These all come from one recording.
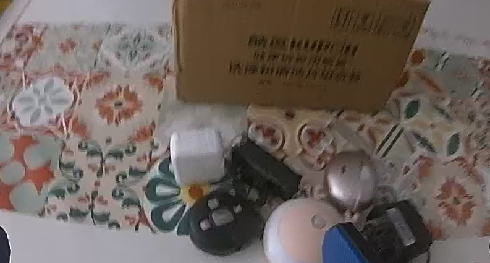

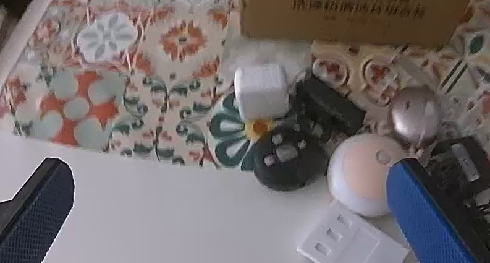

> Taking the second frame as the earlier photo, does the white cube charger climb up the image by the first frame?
no
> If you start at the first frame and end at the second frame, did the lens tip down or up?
down
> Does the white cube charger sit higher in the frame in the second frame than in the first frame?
yes
